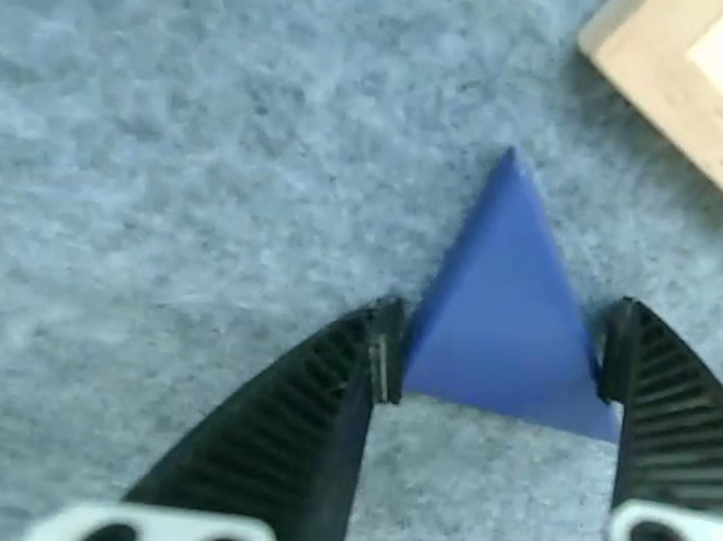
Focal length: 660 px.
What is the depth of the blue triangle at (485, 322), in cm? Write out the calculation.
Physical size ≈ 2.9 cm
Edge pixels: (407, 351), (571, 292)
Size in the image = √((571 - 407)² + (351 - 292)²) = 174 px
Depth = focal length × physical size / size in the image = 660 × 2.9 / 174 = 11.0 cm
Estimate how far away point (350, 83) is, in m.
0.09
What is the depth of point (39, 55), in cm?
8.6
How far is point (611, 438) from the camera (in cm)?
12.5
